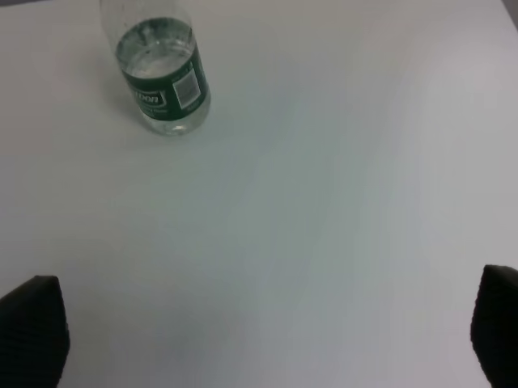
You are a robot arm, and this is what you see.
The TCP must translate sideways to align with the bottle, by 7.9 cm left.
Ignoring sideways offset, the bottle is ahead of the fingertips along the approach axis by 26.2 cm.
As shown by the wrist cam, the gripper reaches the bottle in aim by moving up.
